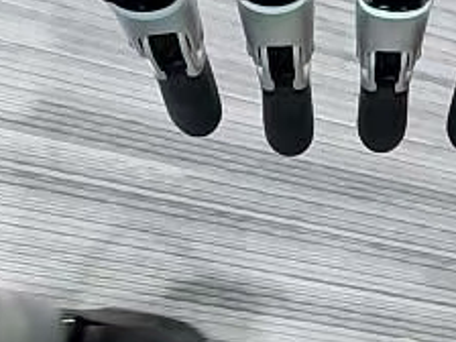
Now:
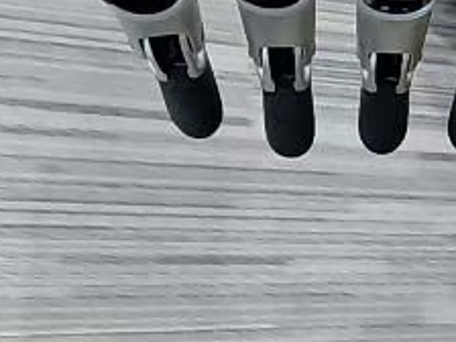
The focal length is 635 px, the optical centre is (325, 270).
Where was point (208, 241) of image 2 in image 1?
hidden
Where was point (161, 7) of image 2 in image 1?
on the gripper
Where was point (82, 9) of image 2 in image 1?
out of view
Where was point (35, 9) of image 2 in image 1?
out of view
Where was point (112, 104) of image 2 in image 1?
out of view
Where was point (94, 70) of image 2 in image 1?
out of view
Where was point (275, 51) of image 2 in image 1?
on the gripper
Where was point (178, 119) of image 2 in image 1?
on the gripper
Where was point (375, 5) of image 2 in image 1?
on the gripper
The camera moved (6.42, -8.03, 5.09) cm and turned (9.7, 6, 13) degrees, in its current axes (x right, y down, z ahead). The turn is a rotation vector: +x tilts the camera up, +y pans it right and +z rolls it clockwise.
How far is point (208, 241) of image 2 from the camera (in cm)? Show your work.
Match in image 1: hidden, so can't triangulate
Depth by eye ≈ 57.8 cm
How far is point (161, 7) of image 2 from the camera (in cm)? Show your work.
Match in image 1: it moves with the camera, so can't triangulate
Depth by eye ≈ 13.3 cm
